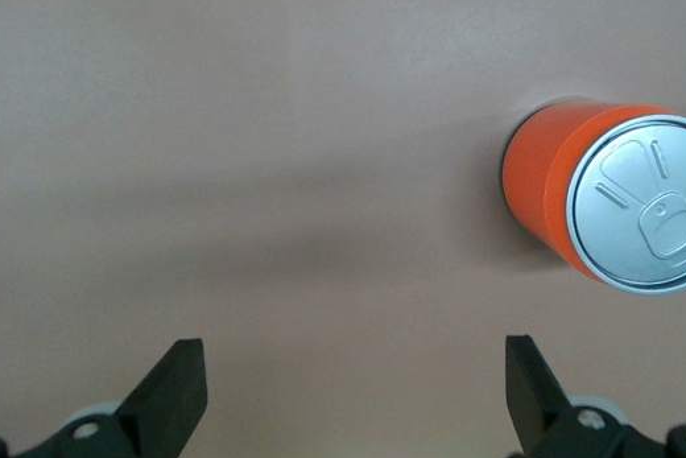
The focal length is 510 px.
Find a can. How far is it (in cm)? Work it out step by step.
Pixel: (628, 188)
Edges: (590, 276), (656, 106)
Size in pixels = √((656 − 590)² + (276 − 106)²) = 182 px
Real size ≈ 16.4 cm
Distance = focal length × real size ÷ size in pixels = 510 × 16.4 ÷ 182 = 46.0 cm
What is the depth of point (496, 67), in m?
0.630
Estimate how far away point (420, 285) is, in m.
0.662
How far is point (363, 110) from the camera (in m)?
0.633
